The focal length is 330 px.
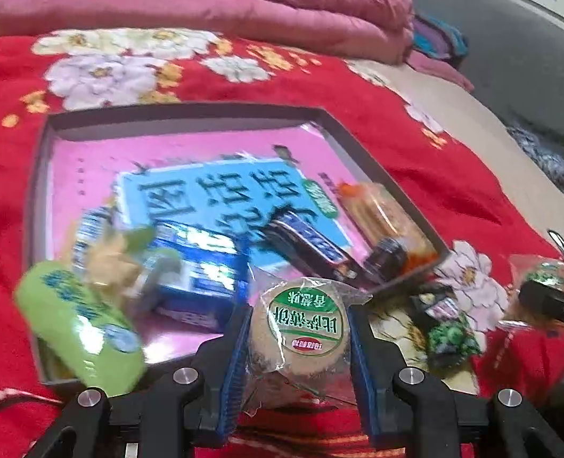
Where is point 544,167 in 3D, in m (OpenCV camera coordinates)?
(0.906, -0.216, 0.859)

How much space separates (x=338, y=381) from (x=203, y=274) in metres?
0.105

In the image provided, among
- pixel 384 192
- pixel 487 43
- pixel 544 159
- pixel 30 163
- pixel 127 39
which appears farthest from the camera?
pixel 487 43

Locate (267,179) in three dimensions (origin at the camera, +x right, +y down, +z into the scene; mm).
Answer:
(-13, -44, 295)

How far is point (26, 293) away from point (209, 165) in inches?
7.51

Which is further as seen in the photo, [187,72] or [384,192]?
[187,72]

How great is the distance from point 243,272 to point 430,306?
144 mm

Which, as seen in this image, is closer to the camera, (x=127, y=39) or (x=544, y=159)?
(x=127, y=39)

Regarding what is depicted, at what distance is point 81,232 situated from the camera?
0.549 feet

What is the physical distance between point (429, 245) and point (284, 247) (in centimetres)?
12.9

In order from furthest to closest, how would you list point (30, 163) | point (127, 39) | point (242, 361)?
1. point (127, 39)
2. point (30, 163)
3. point (242, 361)

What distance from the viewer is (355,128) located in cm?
40.9

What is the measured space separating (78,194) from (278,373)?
0.680 feet

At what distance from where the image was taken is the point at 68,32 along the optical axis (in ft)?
1.260

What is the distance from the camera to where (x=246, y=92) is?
38.5 centimetres

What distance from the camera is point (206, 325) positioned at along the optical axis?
0.180 metres

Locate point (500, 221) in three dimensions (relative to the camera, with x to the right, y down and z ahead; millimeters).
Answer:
(326, -11, 413)

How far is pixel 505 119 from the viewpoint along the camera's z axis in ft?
3.961

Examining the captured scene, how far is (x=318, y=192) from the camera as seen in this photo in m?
0.307

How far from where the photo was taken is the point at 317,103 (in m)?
0.426

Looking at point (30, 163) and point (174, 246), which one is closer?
point (174, 246)

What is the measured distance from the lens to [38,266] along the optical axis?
13.3 centimetres

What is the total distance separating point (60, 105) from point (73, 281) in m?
0.255
